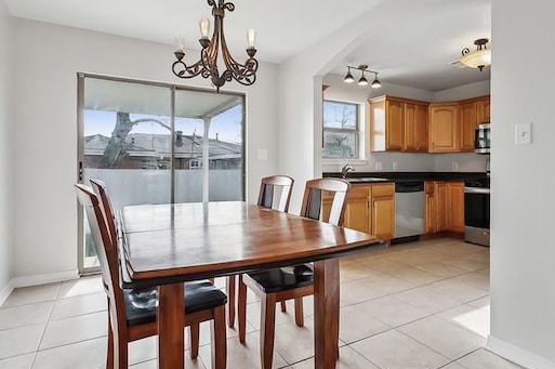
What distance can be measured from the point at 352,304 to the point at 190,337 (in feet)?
4.36

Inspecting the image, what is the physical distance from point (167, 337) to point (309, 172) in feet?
8.65

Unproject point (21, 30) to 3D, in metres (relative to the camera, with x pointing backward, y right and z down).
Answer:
(-2.93, -2.34, -1.40)

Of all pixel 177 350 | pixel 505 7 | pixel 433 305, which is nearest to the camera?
pixel 177 350

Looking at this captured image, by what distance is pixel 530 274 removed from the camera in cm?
178

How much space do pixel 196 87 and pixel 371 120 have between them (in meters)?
2.71

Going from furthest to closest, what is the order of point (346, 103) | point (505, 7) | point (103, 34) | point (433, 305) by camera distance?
point (346, 103)
point (103, 34)
point (433, 305)
point (505, 7)

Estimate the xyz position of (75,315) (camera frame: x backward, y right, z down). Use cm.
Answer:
(-245, -149, 96)

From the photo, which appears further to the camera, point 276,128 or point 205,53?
point 276,128

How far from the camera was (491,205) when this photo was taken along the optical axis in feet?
6.44

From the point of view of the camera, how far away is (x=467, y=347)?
1.99 meters

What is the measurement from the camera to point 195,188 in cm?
386

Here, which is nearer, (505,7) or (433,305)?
(505,7)

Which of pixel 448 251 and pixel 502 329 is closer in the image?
pixel 502 329

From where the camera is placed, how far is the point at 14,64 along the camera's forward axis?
290 centimetres

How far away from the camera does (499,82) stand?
1.87m

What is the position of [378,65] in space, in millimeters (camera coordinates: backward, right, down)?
(-4178, 1307, -1549)

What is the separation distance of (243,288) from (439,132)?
444 cm

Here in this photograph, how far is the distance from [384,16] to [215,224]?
2154 mm

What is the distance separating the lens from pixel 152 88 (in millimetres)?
3555

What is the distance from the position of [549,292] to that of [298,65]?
3092 millimetres

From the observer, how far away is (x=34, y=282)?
3.06 m

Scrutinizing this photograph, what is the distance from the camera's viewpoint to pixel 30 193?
9.93ft
